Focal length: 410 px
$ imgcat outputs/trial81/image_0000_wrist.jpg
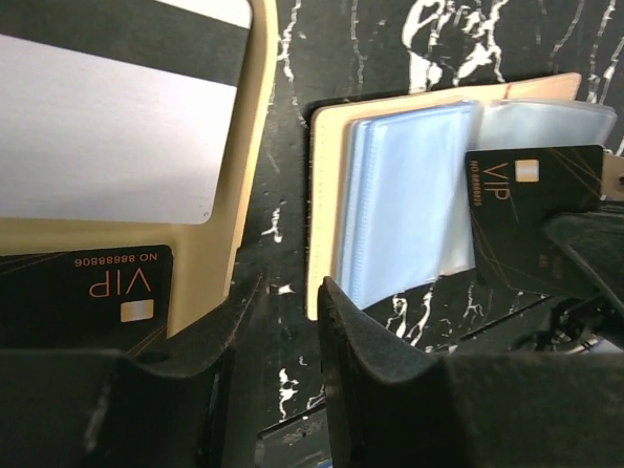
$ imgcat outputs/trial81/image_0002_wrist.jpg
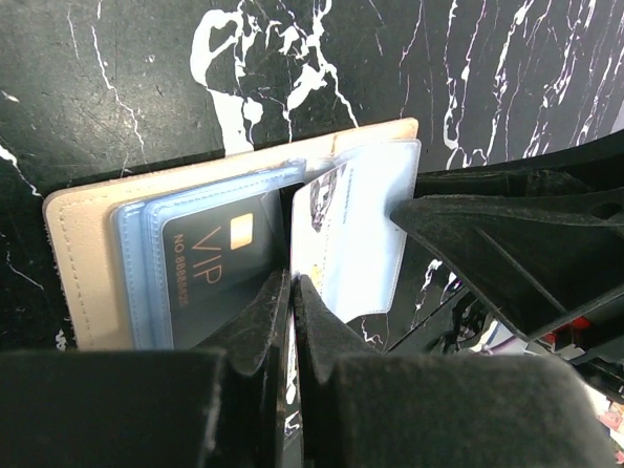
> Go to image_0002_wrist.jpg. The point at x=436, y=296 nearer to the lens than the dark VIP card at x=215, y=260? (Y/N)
N
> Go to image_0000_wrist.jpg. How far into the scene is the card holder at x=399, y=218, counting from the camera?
~18.7 centimeters
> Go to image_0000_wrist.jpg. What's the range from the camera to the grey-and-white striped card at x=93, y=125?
~8.3 centimeters
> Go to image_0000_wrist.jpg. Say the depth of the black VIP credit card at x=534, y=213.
~19.2 centimeters
